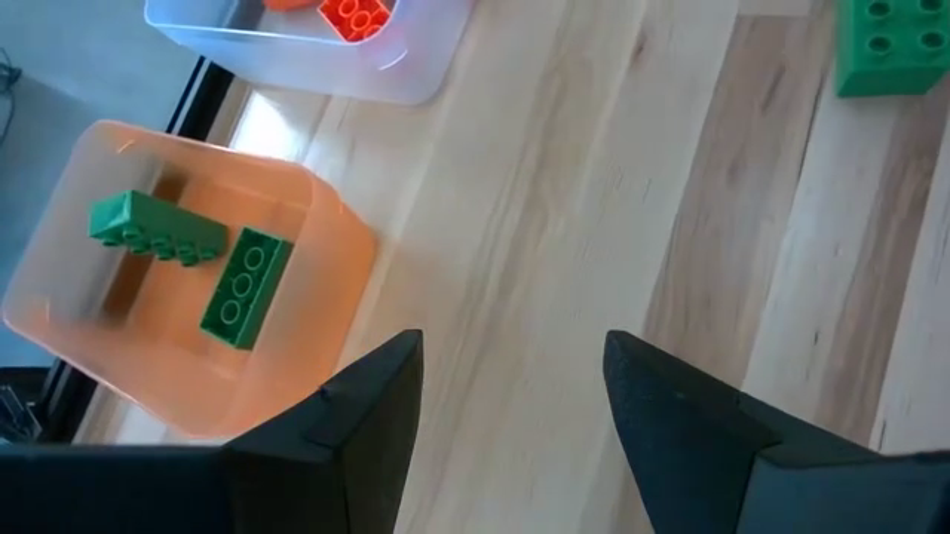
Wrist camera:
[request] Along the approach direction, how far is the green block @ x=235, y=312 past the fingertips (millimetres)? Leave out the unit.
[reply] 146
